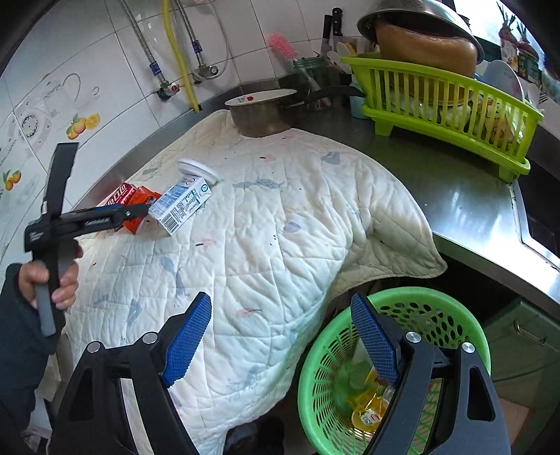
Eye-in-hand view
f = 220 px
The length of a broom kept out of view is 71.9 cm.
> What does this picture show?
A kitchen counter partly covered by a white quilted cloth holds a few packaged items, a pan and a green dish rack, with a green basket below and grippers with black and blue parts in view.
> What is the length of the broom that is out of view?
The broom is 71.9 cm long.
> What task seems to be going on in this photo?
Moving a packaged item with a gripper
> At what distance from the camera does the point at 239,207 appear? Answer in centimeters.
33.3 centimetres.
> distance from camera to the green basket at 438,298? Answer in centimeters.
23.1 centimetres.
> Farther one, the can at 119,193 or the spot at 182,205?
The can.
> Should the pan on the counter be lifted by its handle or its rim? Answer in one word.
Handle
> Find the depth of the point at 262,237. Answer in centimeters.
27.9 centimetres.
